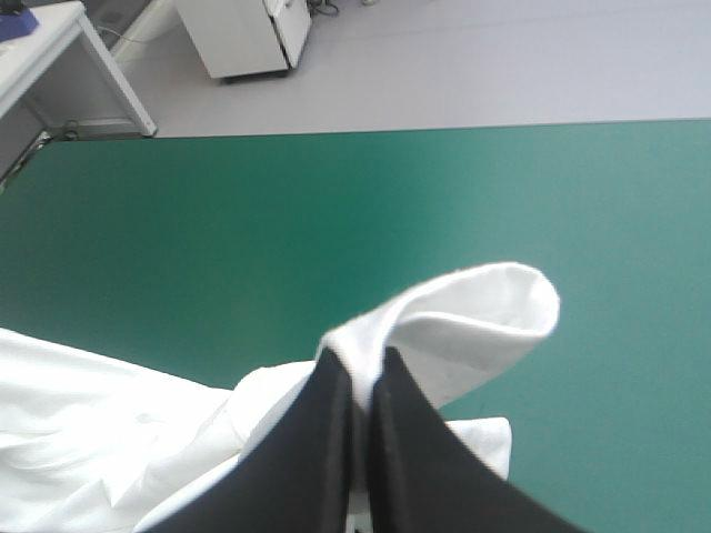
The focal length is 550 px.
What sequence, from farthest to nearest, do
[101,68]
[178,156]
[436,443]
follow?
[101,68]
[178,156]
[436,443]

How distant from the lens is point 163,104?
271.1cm

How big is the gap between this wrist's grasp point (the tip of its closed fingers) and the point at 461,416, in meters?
0.407

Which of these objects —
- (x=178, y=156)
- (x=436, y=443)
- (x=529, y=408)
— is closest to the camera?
(x=436, y=443)

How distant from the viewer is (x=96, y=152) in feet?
3.116

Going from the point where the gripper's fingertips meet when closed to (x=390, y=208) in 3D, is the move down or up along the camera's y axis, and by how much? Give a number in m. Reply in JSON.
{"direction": "up", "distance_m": 0.074}

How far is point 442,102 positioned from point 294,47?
853mm

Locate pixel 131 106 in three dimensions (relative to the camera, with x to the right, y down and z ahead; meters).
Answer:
(-0.983, -0.596, 2.440)

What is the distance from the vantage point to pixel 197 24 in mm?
2456

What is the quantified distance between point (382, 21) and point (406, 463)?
2.910 m

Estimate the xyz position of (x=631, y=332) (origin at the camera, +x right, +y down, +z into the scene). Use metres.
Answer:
(0.257, 0.085, 0.513)

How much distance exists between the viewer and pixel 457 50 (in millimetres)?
2422

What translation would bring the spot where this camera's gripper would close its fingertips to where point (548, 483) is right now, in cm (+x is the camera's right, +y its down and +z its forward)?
(15.5, 16.3, 32.3)

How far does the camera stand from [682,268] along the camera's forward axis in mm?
545

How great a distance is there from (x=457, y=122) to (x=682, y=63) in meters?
0.818

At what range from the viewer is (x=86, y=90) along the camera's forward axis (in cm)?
245.0

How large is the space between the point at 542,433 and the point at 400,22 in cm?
255.2

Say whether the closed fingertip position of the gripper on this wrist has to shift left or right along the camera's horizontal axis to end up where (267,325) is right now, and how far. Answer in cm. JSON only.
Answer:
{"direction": "left", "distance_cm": 9.9}

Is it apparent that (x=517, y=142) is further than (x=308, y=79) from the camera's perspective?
No

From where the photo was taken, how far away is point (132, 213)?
2.660ft

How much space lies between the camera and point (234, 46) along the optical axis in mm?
2522

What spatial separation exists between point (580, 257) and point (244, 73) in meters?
2.349

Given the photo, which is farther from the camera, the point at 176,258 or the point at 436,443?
the point at 176,258

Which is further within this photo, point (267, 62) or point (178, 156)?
point (267, 62)

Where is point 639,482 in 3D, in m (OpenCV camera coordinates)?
(0.222, 0.188, 0.431)

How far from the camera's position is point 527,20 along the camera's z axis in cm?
243.2

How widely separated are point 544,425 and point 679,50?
206.9cm
